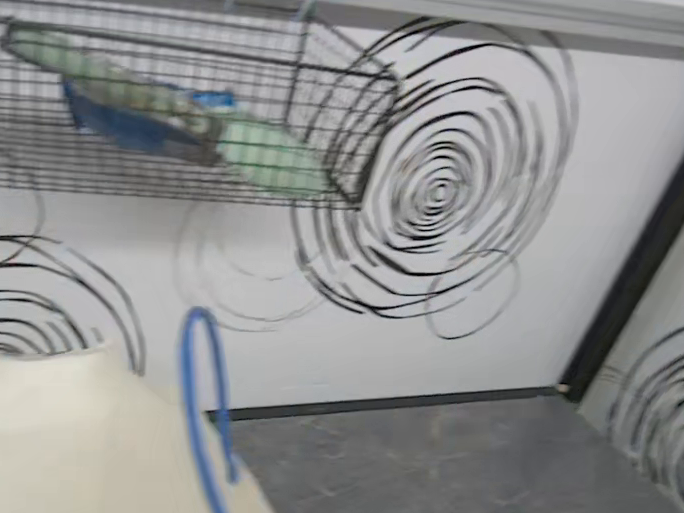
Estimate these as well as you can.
What is the depth value of the spot at pixel (233, 214)?
Looks like 0.685 meters.
What is the depth value of the spot at pixel (463, 235)?
Looks like 0.822 meters.
What is the depth value of the spot at pixel (405, 487)?
Looks like 0.714 meters.
What is the depth value of the spot at pixel (46, 506)?
Looks like 0.330 meters.
